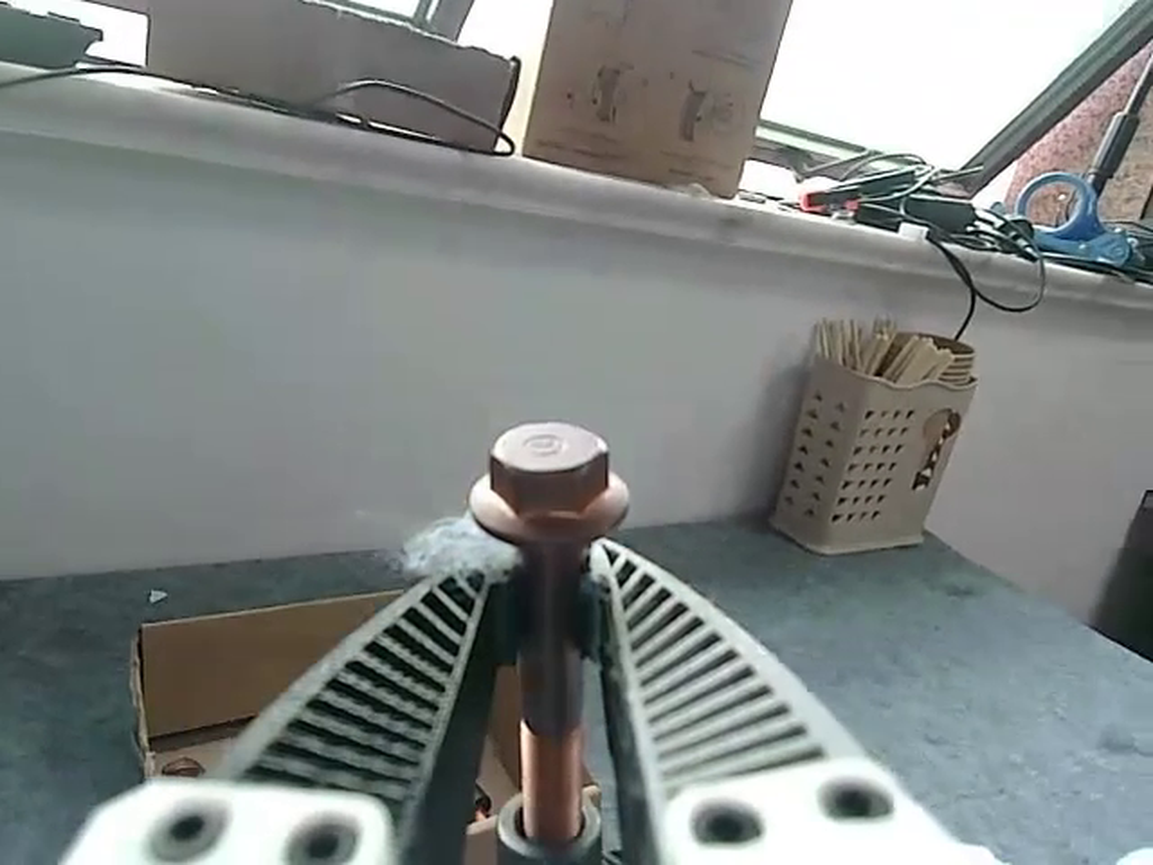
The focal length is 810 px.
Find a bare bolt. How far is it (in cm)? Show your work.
Location: (546, 467)
Opposite edges: (490, 469), (608, 469)
Size in pixels = 608 - 490 = 118 px
Actual size: about 1.6 cm
Distance from the camera = focal length * actual size / size in pixels = 810 * 1.6 / 118 = 11.0 cm
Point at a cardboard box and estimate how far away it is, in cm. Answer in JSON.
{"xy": [651, 85], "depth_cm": 55.3}
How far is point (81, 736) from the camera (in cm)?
36.0
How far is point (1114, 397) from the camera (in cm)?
92.1
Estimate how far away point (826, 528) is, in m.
0.684
